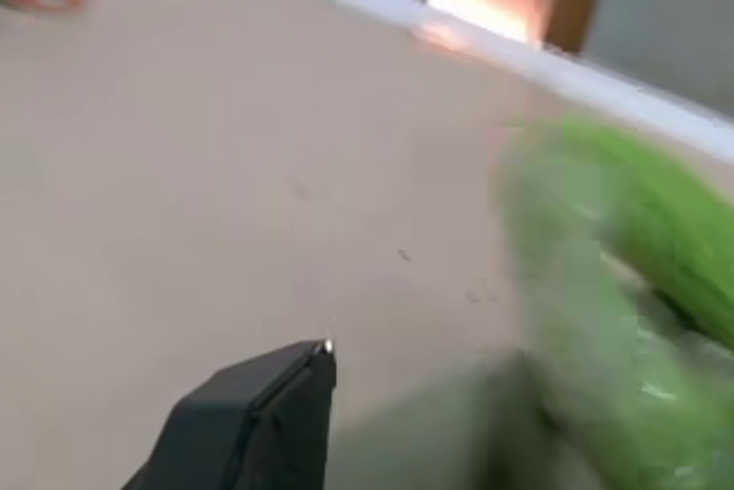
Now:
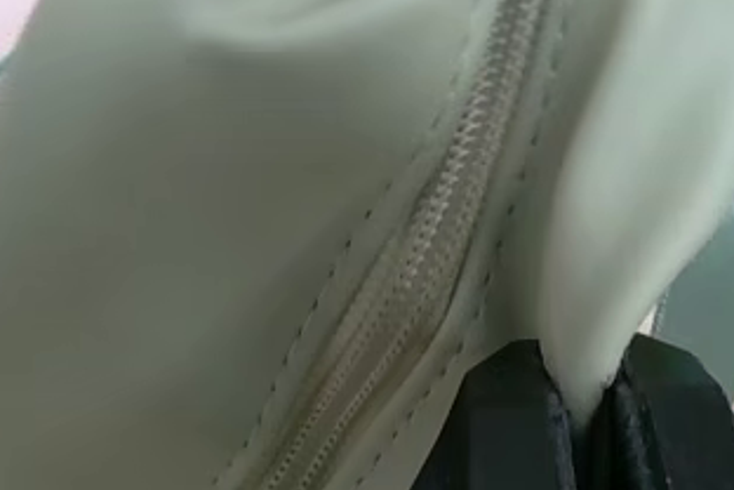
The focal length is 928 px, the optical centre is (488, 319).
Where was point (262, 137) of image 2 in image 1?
out of view
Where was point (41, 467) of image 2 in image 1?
out of view
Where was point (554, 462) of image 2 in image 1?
on the gripper
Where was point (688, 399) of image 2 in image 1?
on the gripper
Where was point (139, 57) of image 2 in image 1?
out of view
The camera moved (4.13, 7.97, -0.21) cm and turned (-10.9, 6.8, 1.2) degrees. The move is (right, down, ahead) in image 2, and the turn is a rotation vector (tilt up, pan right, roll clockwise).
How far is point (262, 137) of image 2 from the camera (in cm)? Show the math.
In image 1: out of view, so can't triangulate
Depth by eye ~ 9.0 cm
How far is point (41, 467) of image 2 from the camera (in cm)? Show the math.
In image 1: out of view, so can't triangulate
Depth by eye ~ 10.4 cm
